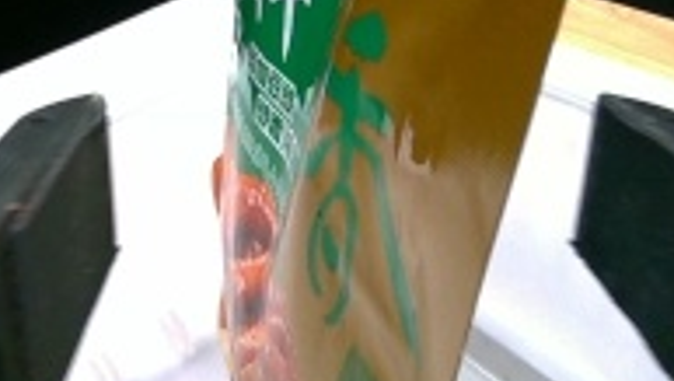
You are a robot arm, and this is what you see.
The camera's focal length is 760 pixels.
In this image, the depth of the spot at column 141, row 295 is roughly 241 millimeters.
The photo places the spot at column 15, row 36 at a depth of 1044 millimeters.
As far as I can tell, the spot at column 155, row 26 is 464 millimeters from the camera.
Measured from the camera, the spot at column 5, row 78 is 429 millimeters away.
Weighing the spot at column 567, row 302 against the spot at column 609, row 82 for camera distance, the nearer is the spot at column 567, row 302.
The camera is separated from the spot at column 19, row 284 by 70 millimeters.
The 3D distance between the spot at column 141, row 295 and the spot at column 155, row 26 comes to 266 millimeters.
